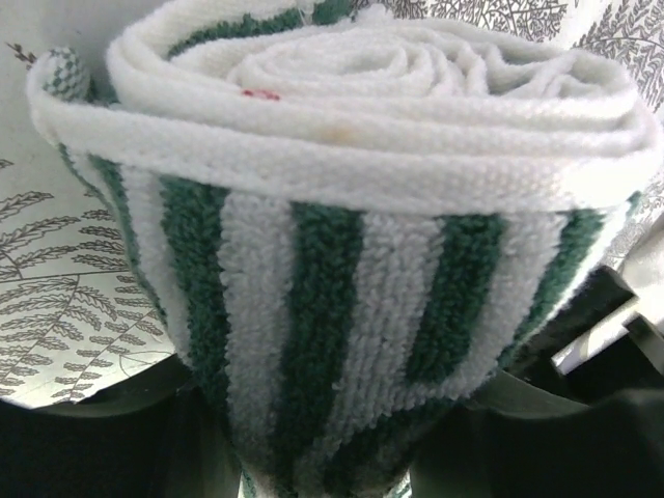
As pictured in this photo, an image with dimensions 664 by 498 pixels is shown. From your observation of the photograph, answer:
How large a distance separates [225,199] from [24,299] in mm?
74

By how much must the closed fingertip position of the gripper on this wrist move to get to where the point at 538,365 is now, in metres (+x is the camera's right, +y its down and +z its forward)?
(0.101, 0.035, 0.062)

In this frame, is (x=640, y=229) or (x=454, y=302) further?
(x=640, y=229)

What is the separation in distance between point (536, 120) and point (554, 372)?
0.622ft

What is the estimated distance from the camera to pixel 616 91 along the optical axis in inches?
2.50

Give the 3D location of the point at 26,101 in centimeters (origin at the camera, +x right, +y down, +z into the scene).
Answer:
(-5.5, -2.6, 7.9)

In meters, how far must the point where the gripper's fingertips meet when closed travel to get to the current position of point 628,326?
0.154

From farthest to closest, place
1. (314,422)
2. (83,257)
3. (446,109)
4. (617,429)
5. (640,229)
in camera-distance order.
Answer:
(640,229) → (83,257) → (314,422) → (446,109) → (617,429)

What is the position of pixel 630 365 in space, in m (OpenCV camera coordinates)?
(0.139, 0.054, 0.204)

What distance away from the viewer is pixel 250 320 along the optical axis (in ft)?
0.223

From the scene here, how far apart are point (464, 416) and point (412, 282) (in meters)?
0.023

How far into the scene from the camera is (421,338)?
0.068 metres

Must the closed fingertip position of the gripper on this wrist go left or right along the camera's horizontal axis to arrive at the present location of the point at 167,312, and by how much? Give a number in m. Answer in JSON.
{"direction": "left", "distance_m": 0.024}

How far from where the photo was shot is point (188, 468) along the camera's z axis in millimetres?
73

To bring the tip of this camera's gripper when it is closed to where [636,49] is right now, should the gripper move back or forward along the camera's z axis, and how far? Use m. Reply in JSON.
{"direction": "forward", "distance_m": 0.058}

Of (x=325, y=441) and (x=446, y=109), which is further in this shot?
(x=325, y=441)

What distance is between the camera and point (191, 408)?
0.074m

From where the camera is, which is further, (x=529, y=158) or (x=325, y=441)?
(x=325, y=441)

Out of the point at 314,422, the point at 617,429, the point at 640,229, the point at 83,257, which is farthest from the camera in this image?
the point at 640,229

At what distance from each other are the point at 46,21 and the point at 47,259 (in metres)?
0.050

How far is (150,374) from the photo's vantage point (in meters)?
0.087

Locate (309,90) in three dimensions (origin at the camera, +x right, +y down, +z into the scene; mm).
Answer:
(-3, -22, 61)

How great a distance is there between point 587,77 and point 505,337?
0.138ft

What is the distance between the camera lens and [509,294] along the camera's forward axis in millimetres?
64

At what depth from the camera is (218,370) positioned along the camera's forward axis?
0.076 metres

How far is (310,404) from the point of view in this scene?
0.076 metres
